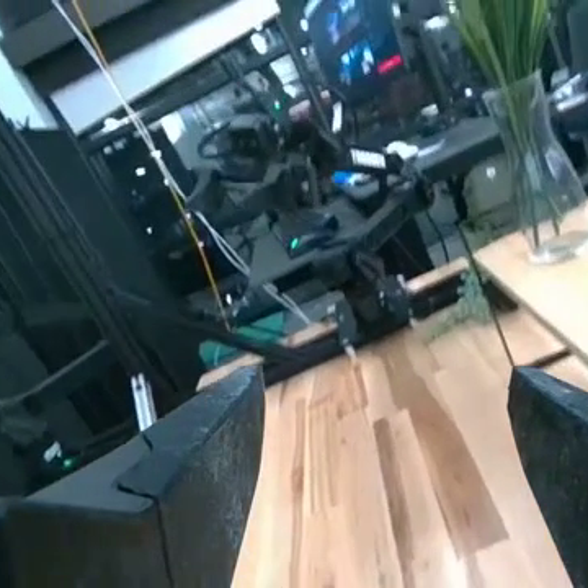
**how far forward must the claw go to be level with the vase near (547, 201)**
roughly 31.7 centimeters

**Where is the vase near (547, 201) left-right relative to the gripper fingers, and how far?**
right 14.8 centimeters

